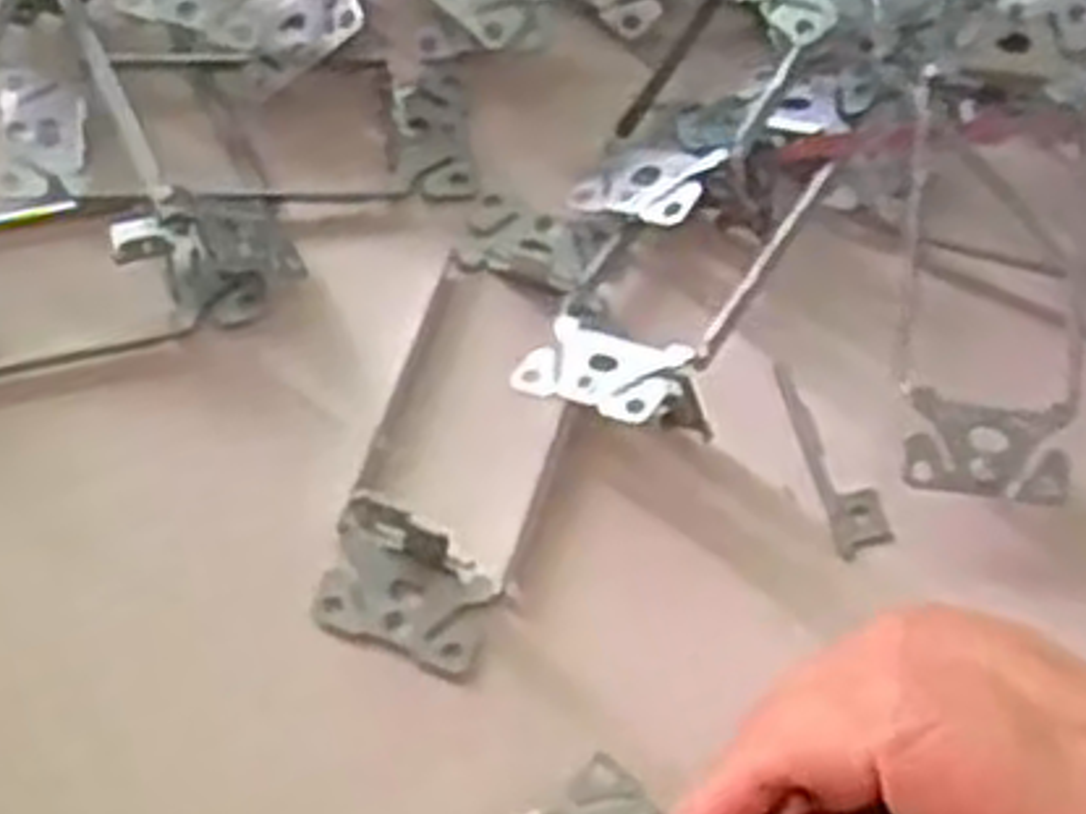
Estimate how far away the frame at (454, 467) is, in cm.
36.2
